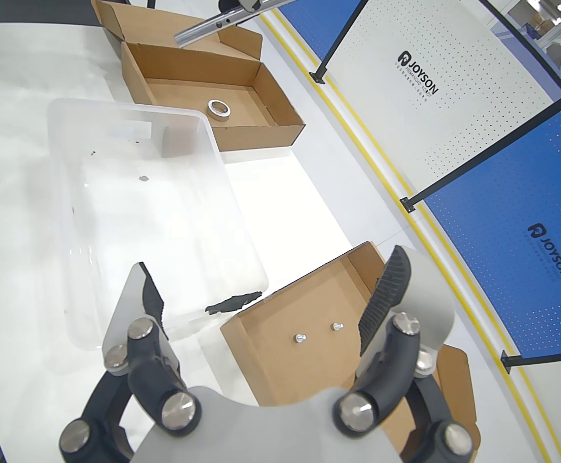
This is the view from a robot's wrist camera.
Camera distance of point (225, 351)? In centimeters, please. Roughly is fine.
32 centimeters
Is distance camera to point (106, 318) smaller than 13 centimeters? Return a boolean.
false
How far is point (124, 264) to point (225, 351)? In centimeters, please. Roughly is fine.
18 centimeters
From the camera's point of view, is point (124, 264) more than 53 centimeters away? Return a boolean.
false
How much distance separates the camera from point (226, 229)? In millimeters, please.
354 millimeters
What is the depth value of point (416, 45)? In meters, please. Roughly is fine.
1.55 meters
